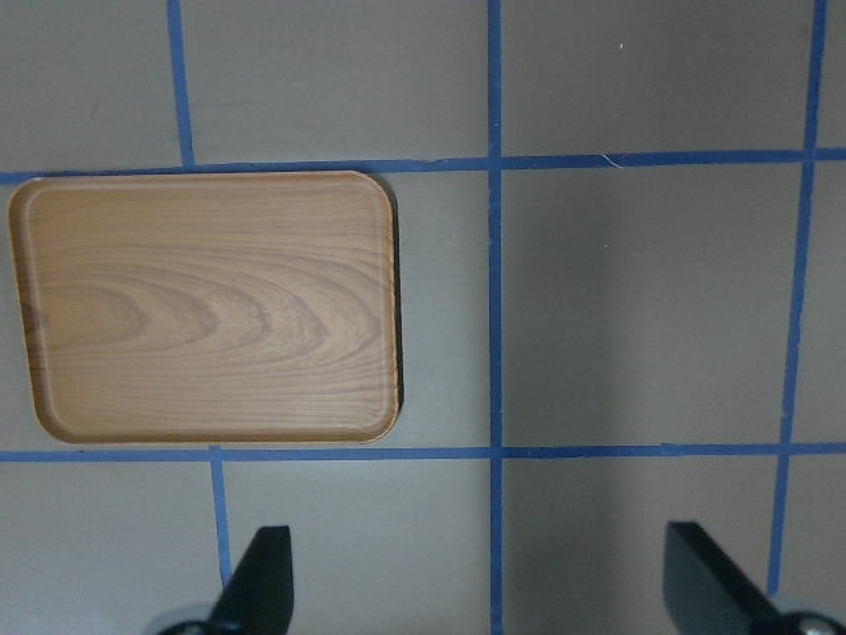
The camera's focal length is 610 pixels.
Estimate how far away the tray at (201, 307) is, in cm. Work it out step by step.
Actual size: about 31.1 cm
Edge pixels: (23, 313), (396, 305)
Apparent size = sqrt((396 - 23)^2 + (313 - 305)^2) = 373 px
Distance = focal length * actual size / apparent size = 610 * 31.1 / 373 = 50.9 cm
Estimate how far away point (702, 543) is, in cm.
13.3
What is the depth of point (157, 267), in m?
0.50
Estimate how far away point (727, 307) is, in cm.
49.6
